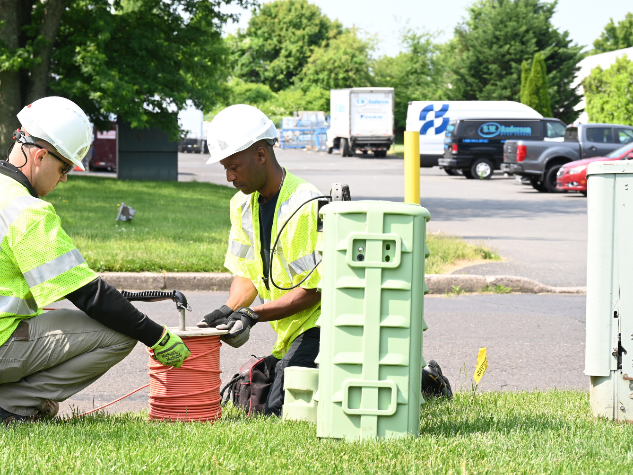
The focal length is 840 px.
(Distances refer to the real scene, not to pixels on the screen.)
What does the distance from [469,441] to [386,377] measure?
455mm

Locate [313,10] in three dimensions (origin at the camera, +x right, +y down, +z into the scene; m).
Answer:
(-0.27, -20.97, 77.99)

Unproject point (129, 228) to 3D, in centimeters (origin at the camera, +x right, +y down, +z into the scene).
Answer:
(-262, -13, 1171)

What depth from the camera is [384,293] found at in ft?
11.4

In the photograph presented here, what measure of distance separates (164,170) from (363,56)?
44716 mm

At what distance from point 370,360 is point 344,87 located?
63632mm

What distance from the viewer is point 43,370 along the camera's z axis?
12.6 ft

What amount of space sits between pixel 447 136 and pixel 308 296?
86.8ft

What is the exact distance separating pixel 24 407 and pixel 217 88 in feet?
58.6

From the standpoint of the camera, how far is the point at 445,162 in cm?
2927

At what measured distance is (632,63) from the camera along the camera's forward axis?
3553cm

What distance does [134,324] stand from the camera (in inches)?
144

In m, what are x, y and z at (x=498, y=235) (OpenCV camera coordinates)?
(2.88, -0.03, 13.65)

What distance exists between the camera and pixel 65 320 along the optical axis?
3822 millimetres

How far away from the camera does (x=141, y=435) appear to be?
3.62 metres

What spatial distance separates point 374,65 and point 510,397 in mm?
62318

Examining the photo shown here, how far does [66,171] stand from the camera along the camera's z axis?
156 inches

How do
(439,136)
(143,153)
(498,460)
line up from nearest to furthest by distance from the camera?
(498,460) → (143,153) → (439,136)

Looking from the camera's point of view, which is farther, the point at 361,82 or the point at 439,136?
the point at 361,82

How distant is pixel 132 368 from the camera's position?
18.8ft

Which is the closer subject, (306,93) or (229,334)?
(229,334)

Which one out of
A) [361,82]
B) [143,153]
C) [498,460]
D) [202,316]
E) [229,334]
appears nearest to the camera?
[498,460]

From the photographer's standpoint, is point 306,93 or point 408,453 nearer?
point 408,453
